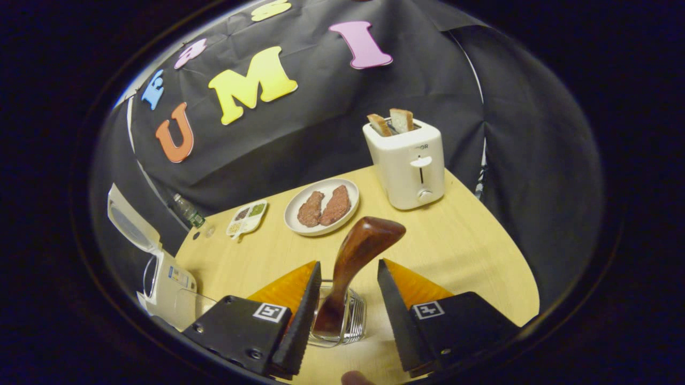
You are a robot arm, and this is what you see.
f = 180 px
How much larger is the depth of pixel (448, 167) than that of the glossy curved wooden spoon at (353, 267)? Answer in cm.
Answer:
55.1
Distance from camera to pixel (238, 184) minus distance to pixel (331, 192): what is it? Answer in cm.
Answer:
21.3
Assess if pixel (363, 78) is at a larger distance from the camera than pixel (366, 285).
Answer:
Yep
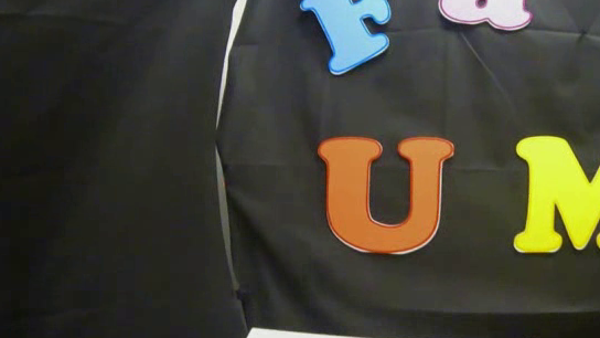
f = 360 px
How much larger is the depth of pixel (216, 114) than that of pixel (171, 330)? Answer in cm.
Answer:
18.0
Distance from camera to pixel (206, 112) minus distance to pixel (492, 48): what is it? Answer in cm.
Answer:
25.3
Assess if pixel (496, 63) is at a larger distance from the camera than pixel (553, 307).
Answer:
Yep
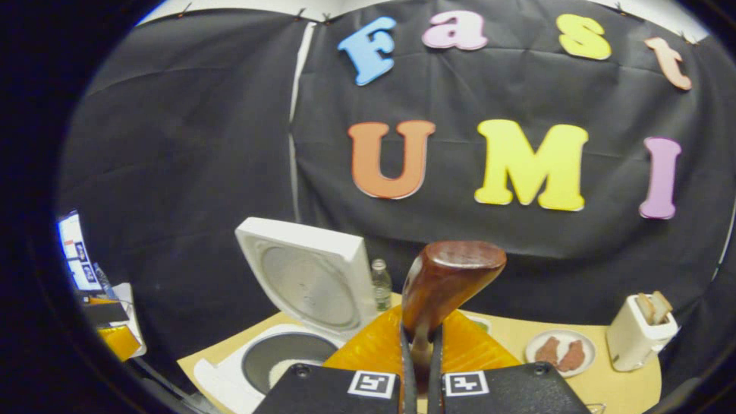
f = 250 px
How much larger is the depth of pixel (425, 55) than that of the meat plate at (561, 352)? Answer in cm.
Answer:
38.4
Distance from camera to pixel (375, 48) minus distance to the small bottle at (382, 285): what is it? Answer in cm.
Answer:
19.6
Assess if pixel (521, 278) is at a larger distance from the camera than pixel (368, 123).
Answer:
Nope
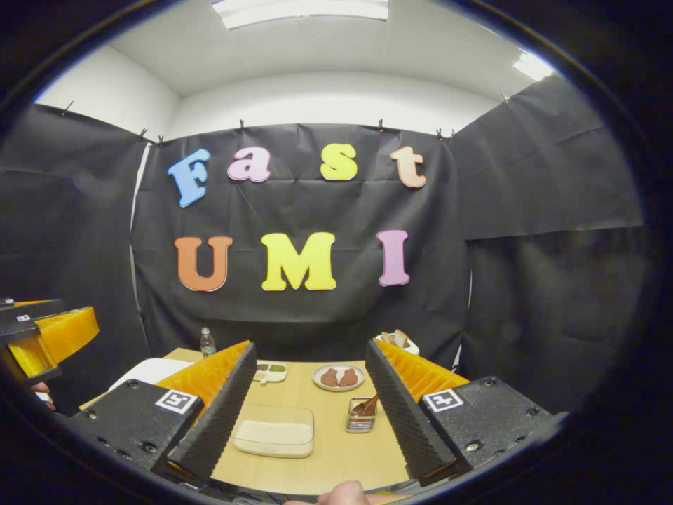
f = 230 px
How much larger is the depth of pixel (490, 201) than that of the holder at (360, 415)? Answer in cm.
Answer:
56.1
Assess if pixel (294, 254) is at a larger distance from the camera than the plate at (338, 377).
Answer:
Yep
